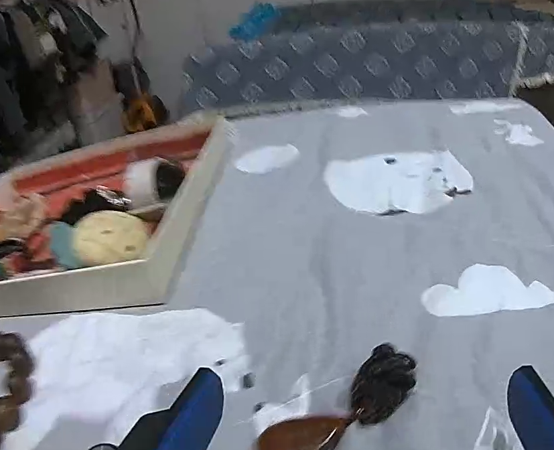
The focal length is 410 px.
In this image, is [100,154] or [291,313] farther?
[100,154]

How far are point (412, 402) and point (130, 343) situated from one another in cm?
16.0

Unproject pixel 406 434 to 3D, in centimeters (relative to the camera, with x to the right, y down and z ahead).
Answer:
(4.9, 8.3, 14.3)

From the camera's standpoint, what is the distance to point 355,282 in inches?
8.85

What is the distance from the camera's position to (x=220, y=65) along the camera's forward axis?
1432mm

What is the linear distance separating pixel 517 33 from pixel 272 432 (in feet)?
5.252

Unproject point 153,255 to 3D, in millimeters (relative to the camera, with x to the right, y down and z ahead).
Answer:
(-75, 17, 242)

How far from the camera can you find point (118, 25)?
10.481ft

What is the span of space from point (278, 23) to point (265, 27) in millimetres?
142

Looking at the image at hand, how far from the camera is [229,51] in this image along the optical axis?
4.613ft

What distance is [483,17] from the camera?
2126mm

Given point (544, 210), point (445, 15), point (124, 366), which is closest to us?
point (124, 366)

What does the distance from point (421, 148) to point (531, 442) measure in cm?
30.4

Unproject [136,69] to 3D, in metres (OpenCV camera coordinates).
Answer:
(-1.181, -1.258, 3.068)

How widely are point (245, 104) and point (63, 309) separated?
4.377 feet

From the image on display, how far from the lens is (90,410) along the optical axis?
0.618 ft

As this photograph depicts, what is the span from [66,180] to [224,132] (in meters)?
0.225

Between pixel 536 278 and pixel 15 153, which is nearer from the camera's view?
pixel 536 278

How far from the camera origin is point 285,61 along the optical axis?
1.407 meters

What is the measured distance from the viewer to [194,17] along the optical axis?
3153 millimetres

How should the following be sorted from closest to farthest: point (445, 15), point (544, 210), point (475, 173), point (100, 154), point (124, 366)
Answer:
point (124, 366) < point (544, 210) < point (475, 173) < point (100, 154) < point (445, 15)

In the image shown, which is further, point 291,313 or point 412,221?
point 412,221

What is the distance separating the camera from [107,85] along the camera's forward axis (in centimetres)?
293.8
